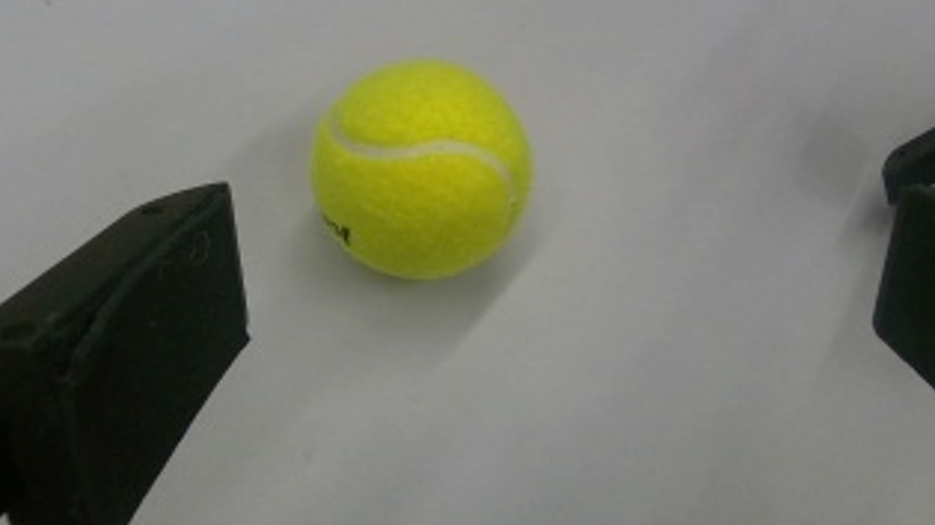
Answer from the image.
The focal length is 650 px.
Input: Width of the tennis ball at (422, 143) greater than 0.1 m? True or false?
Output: false
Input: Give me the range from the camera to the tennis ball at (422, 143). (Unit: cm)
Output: 16.8 cm
